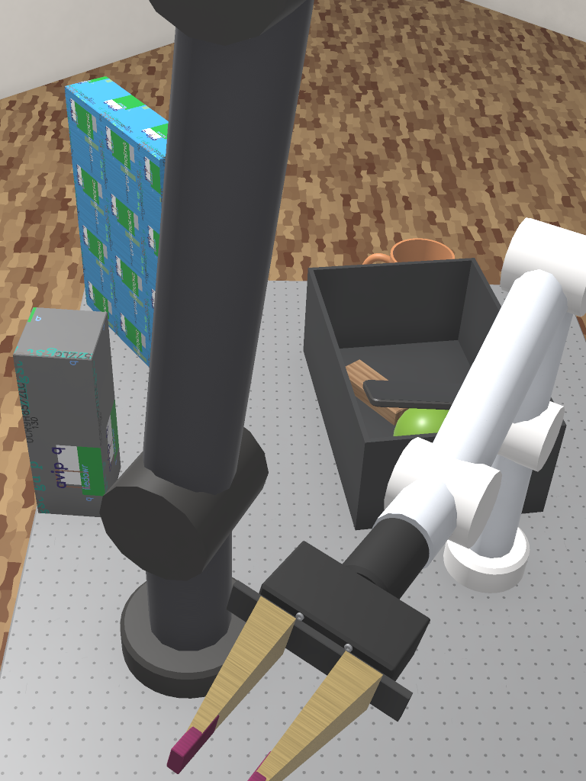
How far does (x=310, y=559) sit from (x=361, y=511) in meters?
0.399

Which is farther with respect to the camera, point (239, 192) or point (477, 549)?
point (477, 549)

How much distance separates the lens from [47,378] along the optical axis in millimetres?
962

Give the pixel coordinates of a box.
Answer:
(69, 409)

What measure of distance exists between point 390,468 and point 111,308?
1.472 feet

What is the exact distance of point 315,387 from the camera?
1238 millimetres

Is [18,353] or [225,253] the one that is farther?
[18,353]

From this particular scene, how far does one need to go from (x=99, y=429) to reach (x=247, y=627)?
16.93 inches

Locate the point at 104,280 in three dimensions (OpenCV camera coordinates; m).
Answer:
(-0.227, -0.132, 1.280)

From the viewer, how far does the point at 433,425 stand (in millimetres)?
1077

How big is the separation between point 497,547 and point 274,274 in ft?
6.353

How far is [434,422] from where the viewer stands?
1078 mm

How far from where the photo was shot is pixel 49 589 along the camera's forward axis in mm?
1002

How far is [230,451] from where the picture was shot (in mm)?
778

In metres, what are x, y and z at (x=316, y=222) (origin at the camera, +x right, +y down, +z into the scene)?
(0.067, -0.487, 3.085)

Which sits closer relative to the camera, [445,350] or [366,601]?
[366,601]

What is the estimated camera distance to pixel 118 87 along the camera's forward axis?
46.21 inches

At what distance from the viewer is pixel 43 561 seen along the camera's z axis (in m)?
1.028
